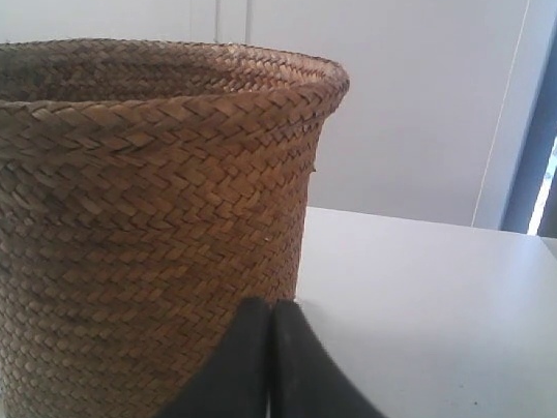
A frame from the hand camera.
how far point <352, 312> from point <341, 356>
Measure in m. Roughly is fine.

0.07 metres

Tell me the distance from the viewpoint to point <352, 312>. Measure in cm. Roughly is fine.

50 centimetres

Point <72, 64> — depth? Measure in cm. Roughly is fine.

40 centimetres

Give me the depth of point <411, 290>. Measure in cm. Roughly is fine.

55 centimetres

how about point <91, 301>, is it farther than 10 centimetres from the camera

yes

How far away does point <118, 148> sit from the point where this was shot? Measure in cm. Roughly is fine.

21 centimetres

